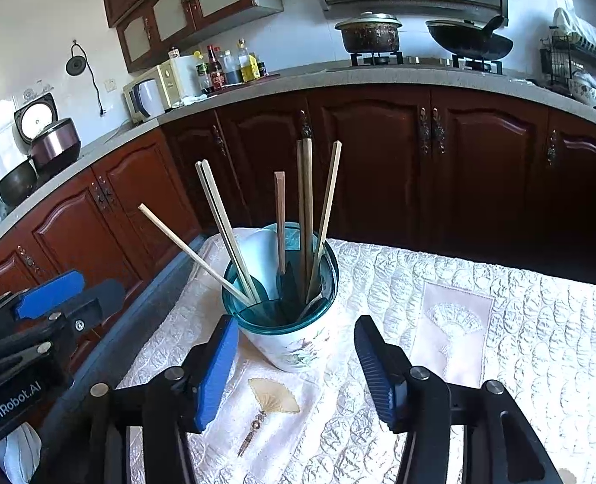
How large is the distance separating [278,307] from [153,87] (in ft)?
4.630

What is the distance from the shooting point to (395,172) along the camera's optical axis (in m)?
0.833

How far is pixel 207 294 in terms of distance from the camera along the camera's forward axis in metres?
0.405

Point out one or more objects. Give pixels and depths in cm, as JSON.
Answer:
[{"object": "cream quilted cloth", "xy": [506, 358], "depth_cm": 23.1}]

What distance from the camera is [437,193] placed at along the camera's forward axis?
804 mm

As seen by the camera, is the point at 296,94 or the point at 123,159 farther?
the point at 123,159

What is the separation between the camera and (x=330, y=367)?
29.6 centimetres

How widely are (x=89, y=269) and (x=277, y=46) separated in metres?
1.449

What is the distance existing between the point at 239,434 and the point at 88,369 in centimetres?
119.3

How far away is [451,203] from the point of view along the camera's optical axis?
2.618ft

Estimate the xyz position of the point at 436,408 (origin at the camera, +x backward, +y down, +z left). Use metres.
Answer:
(-0.059, 0.048, -0.041)

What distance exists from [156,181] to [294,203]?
70.1 centimetres

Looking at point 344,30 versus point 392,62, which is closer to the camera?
point 344,30

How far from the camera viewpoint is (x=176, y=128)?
1.089m

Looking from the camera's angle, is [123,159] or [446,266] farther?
[123,159]

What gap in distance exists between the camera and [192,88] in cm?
121.2

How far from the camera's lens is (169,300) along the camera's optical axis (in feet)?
3.960

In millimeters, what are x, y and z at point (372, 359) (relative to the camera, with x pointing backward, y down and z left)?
(-94, 45, -29)
